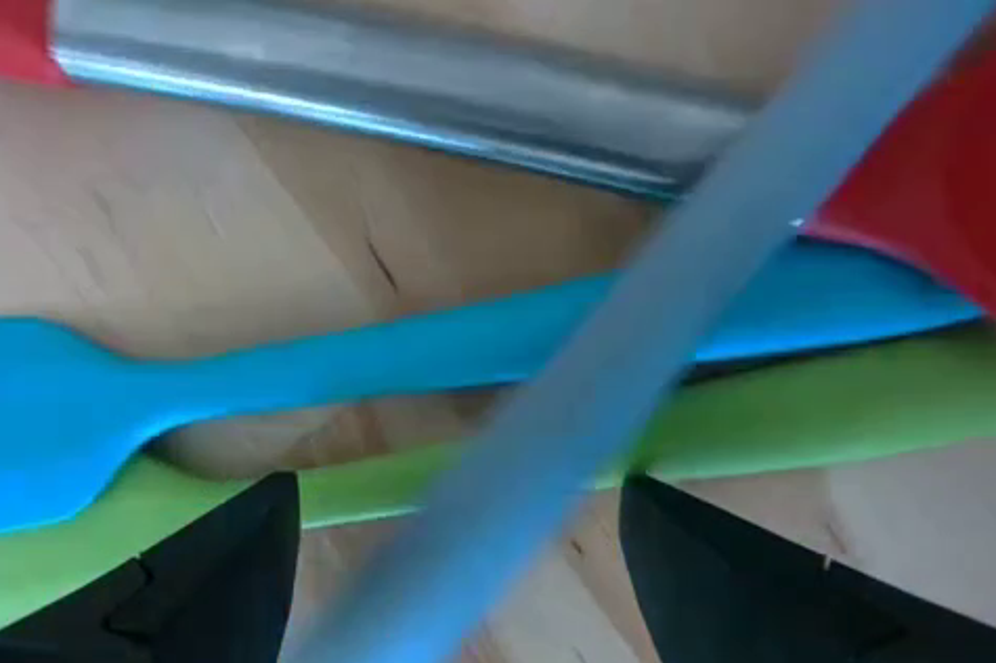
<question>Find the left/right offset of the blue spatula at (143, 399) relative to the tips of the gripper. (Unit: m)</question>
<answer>0.053 metres to the left.</answer>
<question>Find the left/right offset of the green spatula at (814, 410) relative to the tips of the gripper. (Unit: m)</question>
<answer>0.052 metres to the right.</answer>
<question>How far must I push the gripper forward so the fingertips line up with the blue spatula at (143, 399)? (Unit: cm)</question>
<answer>Approx. 1.0 centimetres.</answer>
